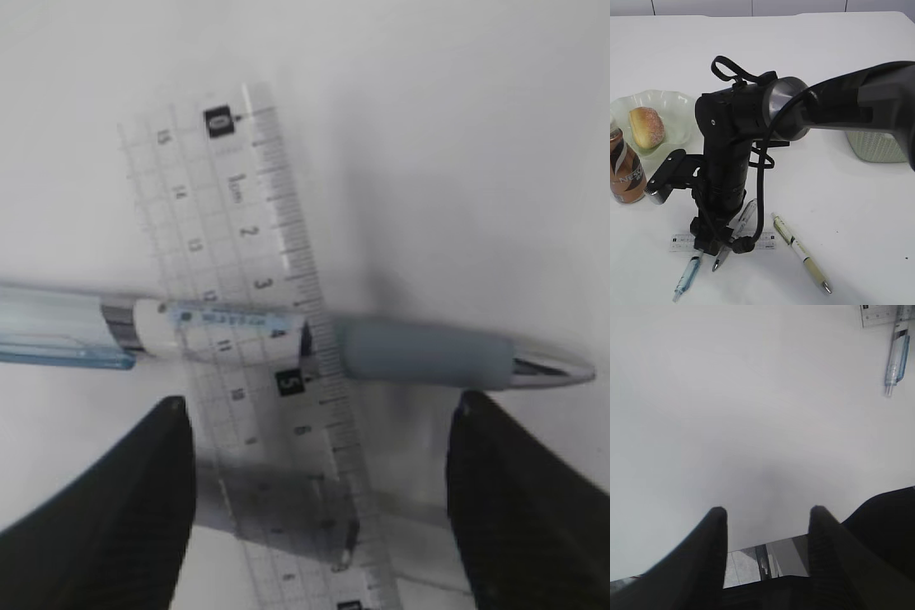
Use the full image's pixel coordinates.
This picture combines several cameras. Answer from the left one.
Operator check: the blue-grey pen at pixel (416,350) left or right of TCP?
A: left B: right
B: right
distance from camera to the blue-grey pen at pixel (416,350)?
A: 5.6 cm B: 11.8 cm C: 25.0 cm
B: 11.8 cm
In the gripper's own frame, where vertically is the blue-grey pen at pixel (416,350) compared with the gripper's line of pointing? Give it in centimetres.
up by 1.3 cm
